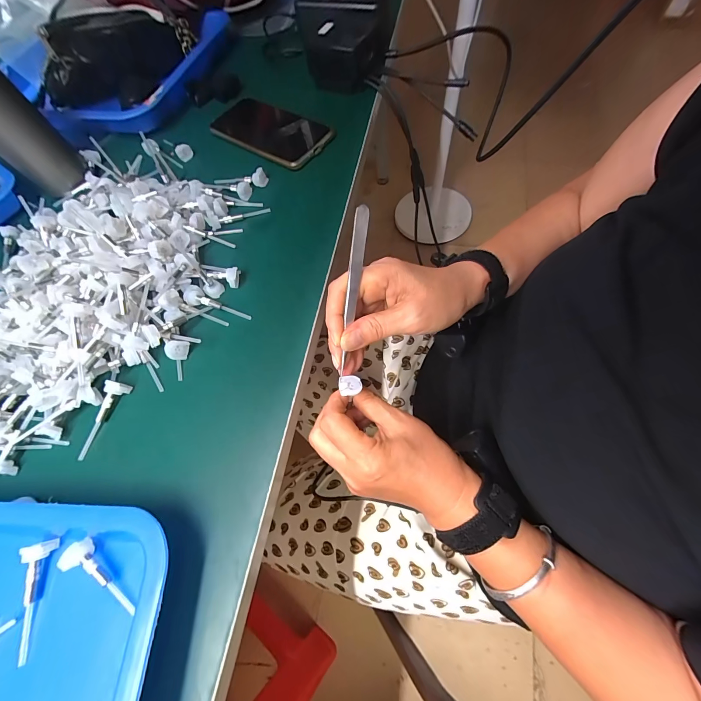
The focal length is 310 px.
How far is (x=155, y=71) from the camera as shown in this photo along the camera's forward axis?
1.490ft

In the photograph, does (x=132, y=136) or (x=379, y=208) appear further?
(x=379, y=208)

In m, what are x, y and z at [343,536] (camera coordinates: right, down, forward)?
(-0.009, 0.241, 0.403)

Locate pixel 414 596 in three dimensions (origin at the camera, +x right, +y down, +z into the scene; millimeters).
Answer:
(76, 292, 370)

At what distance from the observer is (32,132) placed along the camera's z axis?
0.360 m

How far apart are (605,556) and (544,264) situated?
0.774 ft

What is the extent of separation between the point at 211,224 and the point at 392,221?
1.087m

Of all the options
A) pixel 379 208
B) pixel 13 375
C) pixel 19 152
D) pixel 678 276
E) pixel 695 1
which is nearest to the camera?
pixel 678 276

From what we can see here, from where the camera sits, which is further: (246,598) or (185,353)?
(185,353)

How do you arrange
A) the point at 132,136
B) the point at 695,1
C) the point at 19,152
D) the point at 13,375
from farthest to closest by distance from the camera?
the point at 695,1 > the point at 132,136 > the point at 19,152 > the point at 13,375

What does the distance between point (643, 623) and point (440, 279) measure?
259 mm

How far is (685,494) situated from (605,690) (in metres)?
0.138

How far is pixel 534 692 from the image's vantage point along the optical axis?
69.7 cm

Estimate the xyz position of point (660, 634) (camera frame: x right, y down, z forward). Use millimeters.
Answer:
(191, 175, 192)

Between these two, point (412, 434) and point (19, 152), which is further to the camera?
point (19, 152)

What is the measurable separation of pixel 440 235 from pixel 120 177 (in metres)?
1.024

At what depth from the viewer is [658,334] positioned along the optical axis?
0.654ft

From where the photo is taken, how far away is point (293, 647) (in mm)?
665

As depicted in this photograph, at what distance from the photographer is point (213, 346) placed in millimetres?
286

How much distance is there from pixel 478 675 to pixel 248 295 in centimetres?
97.4

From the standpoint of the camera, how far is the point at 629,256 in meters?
0.221

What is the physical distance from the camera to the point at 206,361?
28.1cm

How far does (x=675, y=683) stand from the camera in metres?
0.181
